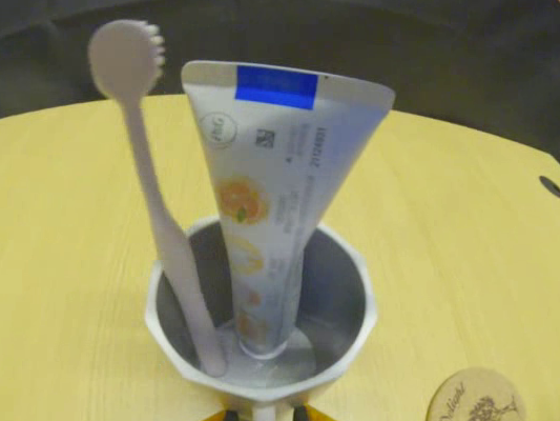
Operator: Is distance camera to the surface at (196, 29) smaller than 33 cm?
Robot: no
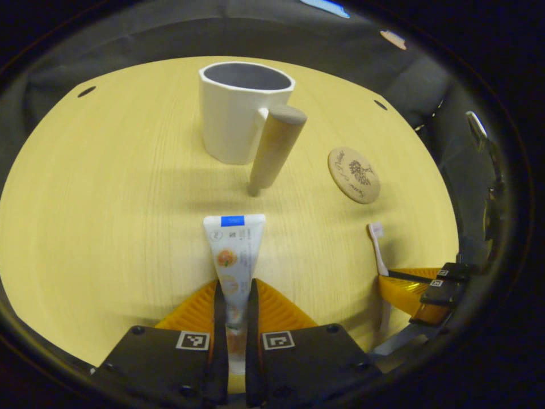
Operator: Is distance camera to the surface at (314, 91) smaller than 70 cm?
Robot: yes
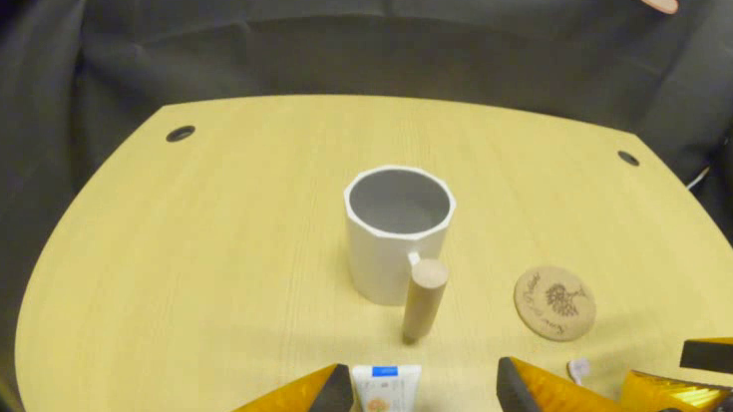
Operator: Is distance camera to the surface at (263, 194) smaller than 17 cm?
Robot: no
